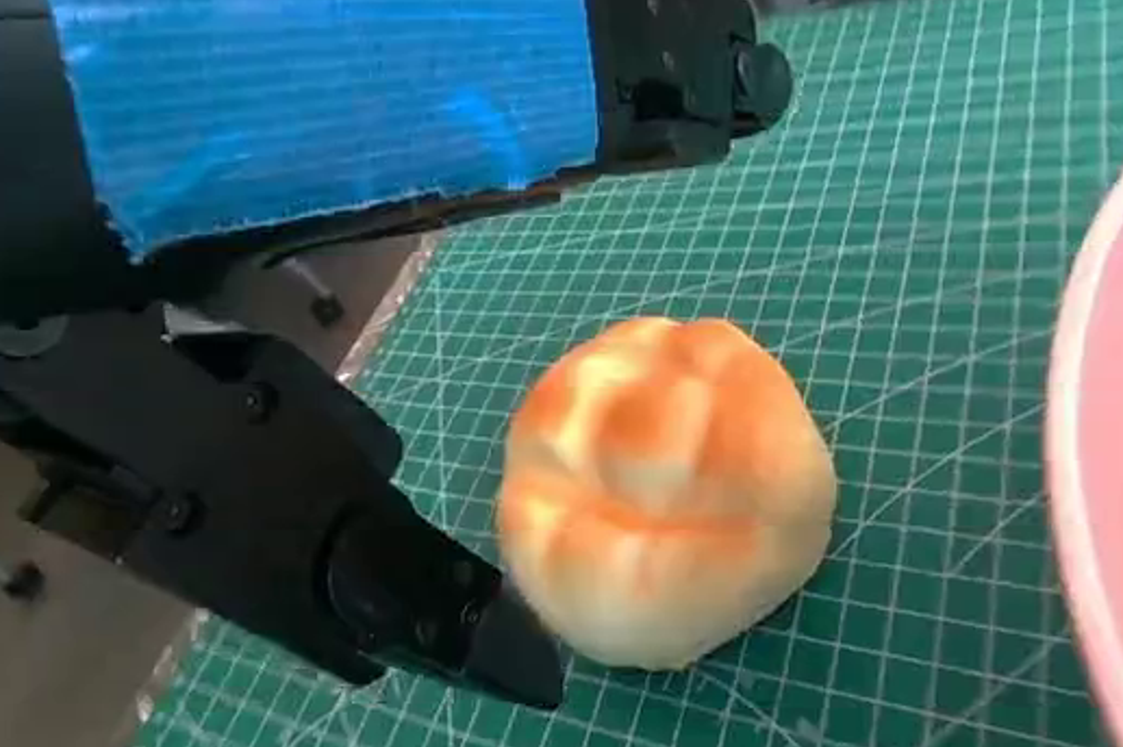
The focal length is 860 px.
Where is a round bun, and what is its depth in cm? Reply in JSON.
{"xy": [665, 485], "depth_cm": 16.9}
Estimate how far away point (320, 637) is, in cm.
8.9
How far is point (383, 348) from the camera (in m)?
0.301
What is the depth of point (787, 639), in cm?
18.4
